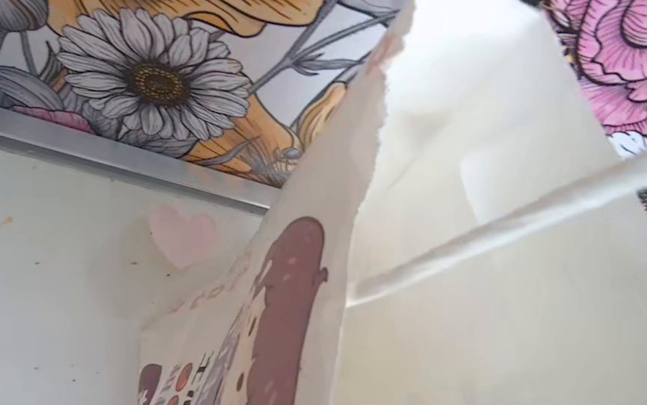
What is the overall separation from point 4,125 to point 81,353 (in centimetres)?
17.2

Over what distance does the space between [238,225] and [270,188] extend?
0.057 meters

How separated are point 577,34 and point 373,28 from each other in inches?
4.78

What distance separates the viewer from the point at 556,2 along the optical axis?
29.8cm

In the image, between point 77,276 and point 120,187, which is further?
point 120,187

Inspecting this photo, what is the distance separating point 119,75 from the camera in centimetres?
35.4

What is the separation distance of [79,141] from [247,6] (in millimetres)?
178

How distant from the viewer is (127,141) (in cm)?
41.4

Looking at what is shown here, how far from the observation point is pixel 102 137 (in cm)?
40.0

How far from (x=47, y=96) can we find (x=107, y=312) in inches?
6.25

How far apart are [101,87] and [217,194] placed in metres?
0.114

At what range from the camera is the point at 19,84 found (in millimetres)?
363

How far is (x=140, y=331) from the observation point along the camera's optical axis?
1.101 feet

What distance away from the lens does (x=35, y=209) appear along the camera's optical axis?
0.340 metres

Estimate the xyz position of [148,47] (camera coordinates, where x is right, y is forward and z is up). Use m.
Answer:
(-0.115, 0.333, 0.092)

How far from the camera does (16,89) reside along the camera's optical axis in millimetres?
367

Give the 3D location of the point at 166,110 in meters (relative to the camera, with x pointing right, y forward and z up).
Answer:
(-0.119, 0.381, 0.063)

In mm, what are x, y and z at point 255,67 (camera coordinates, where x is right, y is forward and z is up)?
(-46, 342, 82)

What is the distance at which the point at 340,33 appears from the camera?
0.319 metres
